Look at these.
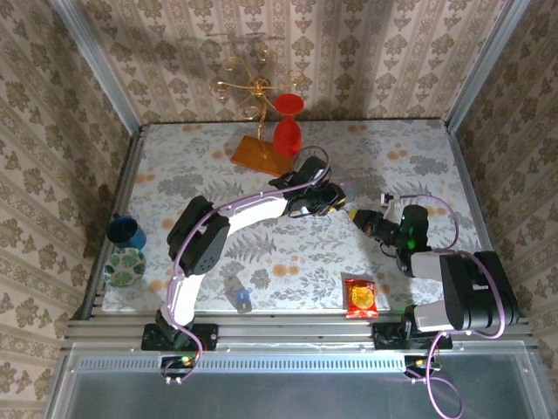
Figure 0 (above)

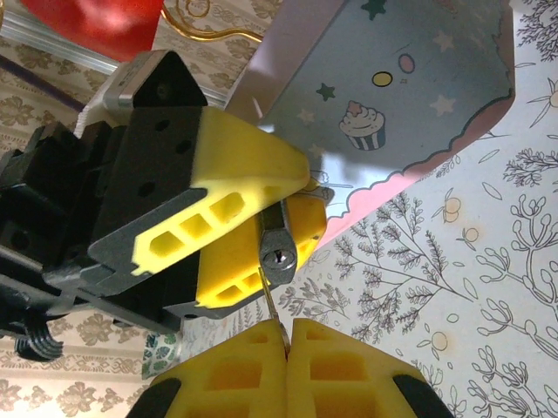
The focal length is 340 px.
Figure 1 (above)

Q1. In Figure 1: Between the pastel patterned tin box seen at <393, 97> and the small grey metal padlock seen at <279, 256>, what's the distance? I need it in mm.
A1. approx. 63 mm

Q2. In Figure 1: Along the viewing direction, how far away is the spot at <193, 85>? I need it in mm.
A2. approx. 188 mm

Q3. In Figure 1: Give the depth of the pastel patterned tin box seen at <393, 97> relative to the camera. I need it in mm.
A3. approx. 102 mm

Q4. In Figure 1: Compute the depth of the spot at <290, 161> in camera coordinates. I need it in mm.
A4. approx. 115 mm

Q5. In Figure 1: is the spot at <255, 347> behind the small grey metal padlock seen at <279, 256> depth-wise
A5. no

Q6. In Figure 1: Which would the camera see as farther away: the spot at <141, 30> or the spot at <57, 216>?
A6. the spot at <141, 30>

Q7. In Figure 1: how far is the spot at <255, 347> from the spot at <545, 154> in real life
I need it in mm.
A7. approx. 148 mm

